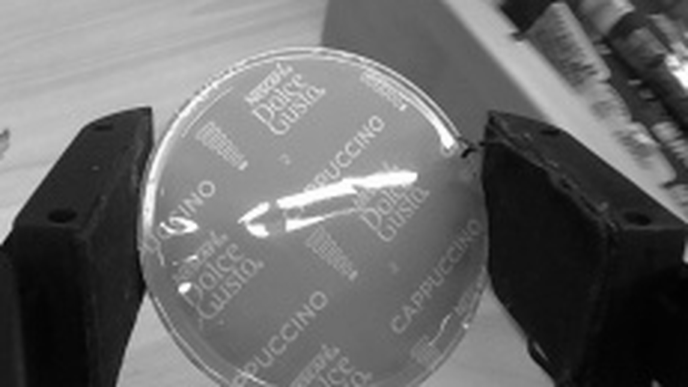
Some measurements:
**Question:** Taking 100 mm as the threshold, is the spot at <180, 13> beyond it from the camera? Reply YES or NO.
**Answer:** YES.

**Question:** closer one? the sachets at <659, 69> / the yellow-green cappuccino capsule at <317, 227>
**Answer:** yellow-green cappuccino capsule

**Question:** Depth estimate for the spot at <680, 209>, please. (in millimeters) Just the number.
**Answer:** 165

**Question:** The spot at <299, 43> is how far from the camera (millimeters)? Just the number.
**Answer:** 274

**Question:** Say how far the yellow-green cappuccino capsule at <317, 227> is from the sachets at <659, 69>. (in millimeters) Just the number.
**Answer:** 134

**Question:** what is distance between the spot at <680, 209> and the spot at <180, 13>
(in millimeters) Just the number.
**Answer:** 204

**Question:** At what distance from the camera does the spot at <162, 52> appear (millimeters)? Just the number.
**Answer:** 261

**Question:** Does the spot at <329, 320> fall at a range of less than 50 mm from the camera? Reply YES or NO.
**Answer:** NO.

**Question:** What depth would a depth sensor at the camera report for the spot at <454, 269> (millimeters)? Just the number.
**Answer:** 92

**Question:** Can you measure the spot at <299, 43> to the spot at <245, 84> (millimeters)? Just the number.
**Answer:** 190

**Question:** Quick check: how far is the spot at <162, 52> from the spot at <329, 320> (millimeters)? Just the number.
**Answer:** 203

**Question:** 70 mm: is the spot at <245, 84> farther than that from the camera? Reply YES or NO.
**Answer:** YES.

